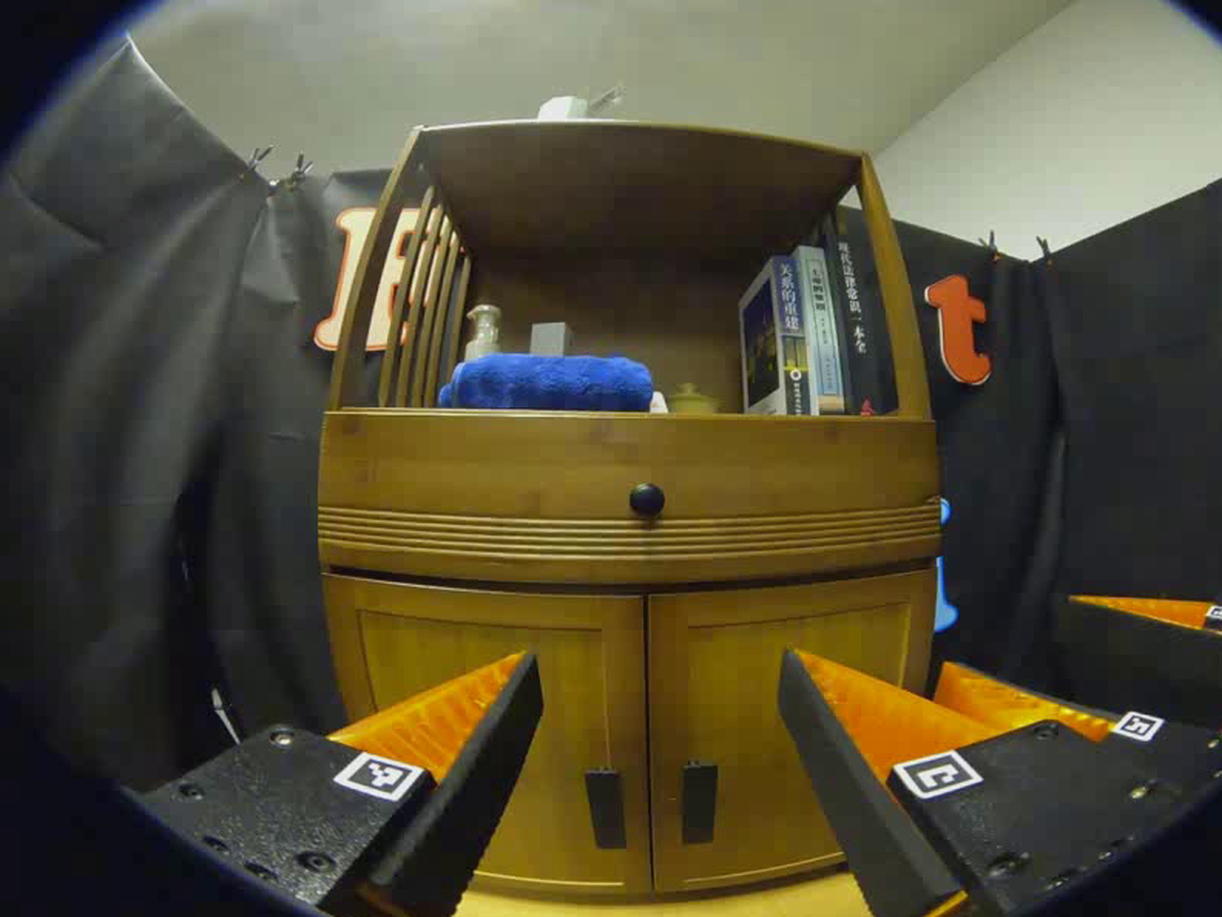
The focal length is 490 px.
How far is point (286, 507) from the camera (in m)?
0.629
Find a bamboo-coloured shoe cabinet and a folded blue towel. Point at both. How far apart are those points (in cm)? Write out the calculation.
Bamboo-coloured shoe cabinet: at (630, 511), depth ≈ 36.3 cm
Folded blue towel: at (548, 382), depth ≈ 40.6 cm
Difference across the image ≈ 13.5 cm
Depth difference = 40.6 - 36.3 = 4.3 cm
Distance = √(difference across the image² + depth difference²) = √(13.5² + 4.3²) = 14.2 cm
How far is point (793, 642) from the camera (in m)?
0.372
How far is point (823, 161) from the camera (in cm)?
53.2
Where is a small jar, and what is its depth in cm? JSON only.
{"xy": [483, 328], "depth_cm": 62.2}
